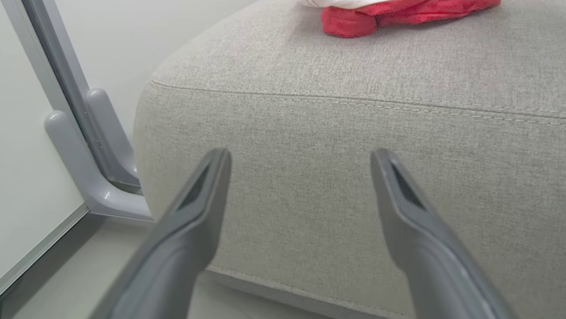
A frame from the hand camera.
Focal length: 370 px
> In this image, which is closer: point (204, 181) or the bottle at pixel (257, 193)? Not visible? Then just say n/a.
n/a
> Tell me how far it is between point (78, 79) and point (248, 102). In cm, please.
42
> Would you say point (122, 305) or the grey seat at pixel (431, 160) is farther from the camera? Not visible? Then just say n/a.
grey seat at pixel (431, 160)
